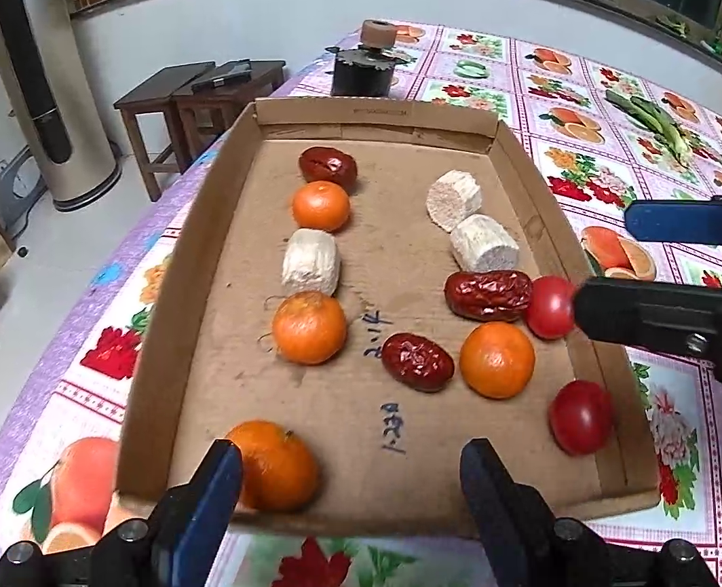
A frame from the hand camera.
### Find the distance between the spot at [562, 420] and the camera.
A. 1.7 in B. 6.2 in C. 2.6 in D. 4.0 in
B.

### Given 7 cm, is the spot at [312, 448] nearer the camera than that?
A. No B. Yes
A.

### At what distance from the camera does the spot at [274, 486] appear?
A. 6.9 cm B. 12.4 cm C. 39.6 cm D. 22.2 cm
B.

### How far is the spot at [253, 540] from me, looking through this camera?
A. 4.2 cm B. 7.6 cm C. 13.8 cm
C.

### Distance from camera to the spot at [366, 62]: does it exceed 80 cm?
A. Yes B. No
B.

